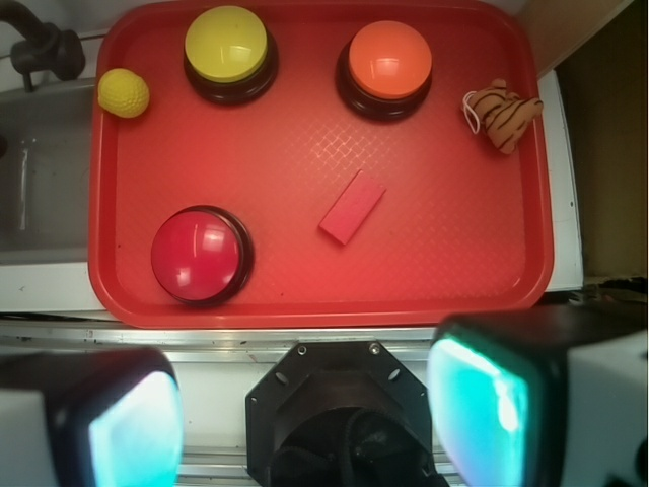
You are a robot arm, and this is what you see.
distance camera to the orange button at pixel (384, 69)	26.7 centimeters
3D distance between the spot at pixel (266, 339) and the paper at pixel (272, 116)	Not visible
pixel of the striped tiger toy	(500, 115)
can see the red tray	Yep
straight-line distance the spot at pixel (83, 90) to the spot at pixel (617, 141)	49.2 centimeters
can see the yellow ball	Yep
